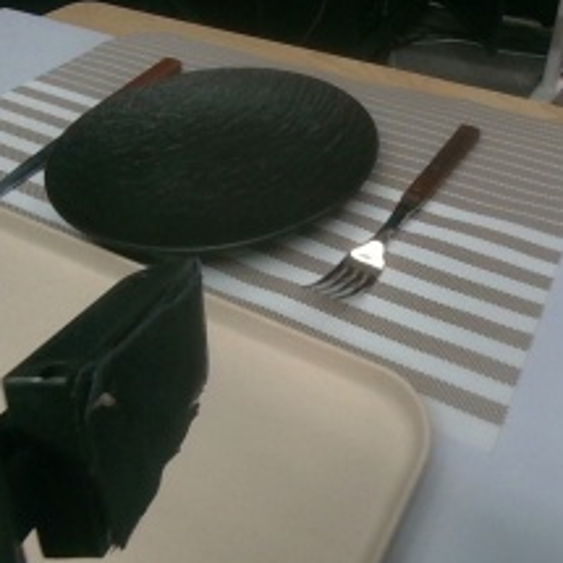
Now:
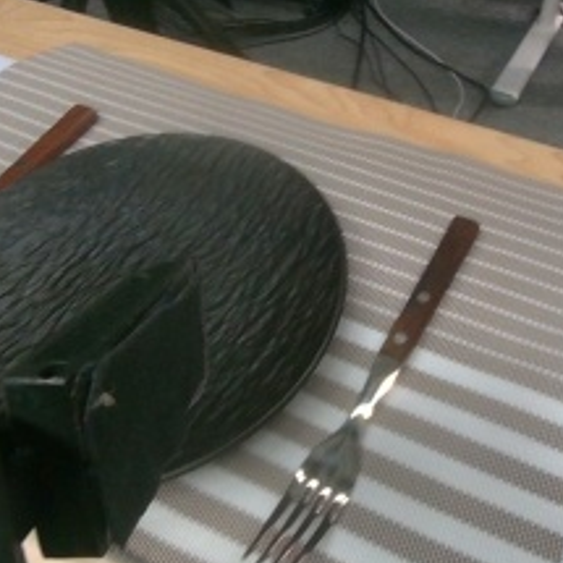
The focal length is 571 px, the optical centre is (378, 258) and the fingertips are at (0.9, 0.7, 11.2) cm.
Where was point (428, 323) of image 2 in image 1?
[438, 187]
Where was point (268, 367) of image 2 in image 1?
[314, 192]
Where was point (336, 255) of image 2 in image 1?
[371, 135]
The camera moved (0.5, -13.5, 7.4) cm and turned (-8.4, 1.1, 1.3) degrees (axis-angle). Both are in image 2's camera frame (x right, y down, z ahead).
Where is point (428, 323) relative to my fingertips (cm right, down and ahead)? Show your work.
Match in image 1: (438, 187)
Lens distortion: small
With the camera's turn undone = (438, 187) rotated by (8.4, -1.1, -1.3) degrees = (426, 99)
Disparity in y = 99 - 323 = -224 px
Pixels from centre = 99 - 258 = -159 px
Depth = (focal length * move down - pixels from centre * move ahead) / disparity = (571 * (-13.5) - (-159) * 7.4) / (-224) = (-7708.5 - (-1176.6)) / (-224) = -6531.9 / (-224) = 29.2 cm
Right of the camera = (x - centre x) * depth / focal length = (428 - 378) * 29.2 / 571 = 2.6 cm
Down from the camera = (y - centre y) * depth / focal length = (323 - 258) * 29.2 / 571 = 3.3 cm
Offset = (right, down, depth) - fingertips = (2.6, 3.3, 29.2) - (0.9, 0.7, 11.2) = (1.7, 2.6, 18.0) cm
Would closing now pinch that exact spot? no
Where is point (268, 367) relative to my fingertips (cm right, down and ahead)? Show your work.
Match in image 1: (314, 192)
Lens distortion: small
With the camera's turn undone = (314, 192) rotated by (8.4, -1.1, -1.3) degrees = (298, 106)
Disparity in y = 106 - 367 = -261 px
Pixels from centre = 106 - 258 = -152 px
Depth = (focal length * move down - pixels from centre * move ahead) / disparity = (571 * (-13.5) - (-152) * 7.4) / (-261) = (-7708.5 - (-1124.8)) / (-261) = -6583.7 / (-261) = 25.2 cm
Right of the camera = (x - centre x) * depth / focal length = (268 - 378) * 25.2 / 571 = -4.9 cm
Down from the camera = (y - centre y) * depth / focal length = (367 - 258) * 25.2 / 571 = 4.8 cm
Offset = (right, down, depth) - fingertips = (-4.9, 4.8, 25.2) - (0.9, 0.7, 11.2) = (-5.8, 4.1, 14.0) cm
Would closing now pinch that exact spot? no
